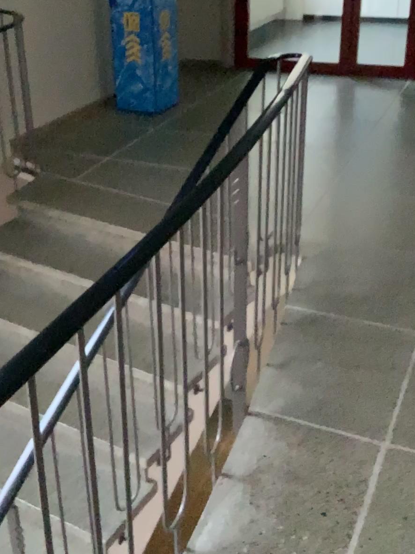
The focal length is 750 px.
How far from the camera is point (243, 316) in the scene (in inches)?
92.6

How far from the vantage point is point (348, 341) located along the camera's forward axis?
2870mm

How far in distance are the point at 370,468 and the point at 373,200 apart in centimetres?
211

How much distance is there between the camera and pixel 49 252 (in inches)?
158

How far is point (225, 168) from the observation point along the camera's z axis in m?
2.14

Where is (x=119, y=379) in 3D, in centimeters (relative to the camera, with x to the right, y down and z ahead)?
(-25, 29, 218)

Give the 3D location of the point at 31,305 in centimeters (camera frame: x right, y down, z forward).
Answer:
(-92, 15, 394)

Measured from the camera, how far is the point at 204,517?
211 cm

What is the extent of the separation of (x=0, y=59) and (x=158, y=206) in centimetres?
160

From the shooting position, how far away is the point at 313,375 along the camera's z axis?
2675 millimetres

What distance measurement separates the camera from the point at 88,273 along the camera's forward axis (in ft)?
12.8

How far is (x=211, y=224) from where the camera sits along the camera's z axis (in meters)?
2.71

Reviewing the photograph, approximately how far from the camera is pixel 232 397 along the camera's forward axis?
2.43 meters

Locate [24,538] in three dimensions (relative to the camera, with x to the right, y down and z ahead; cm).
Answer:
(-67, 95, 282)
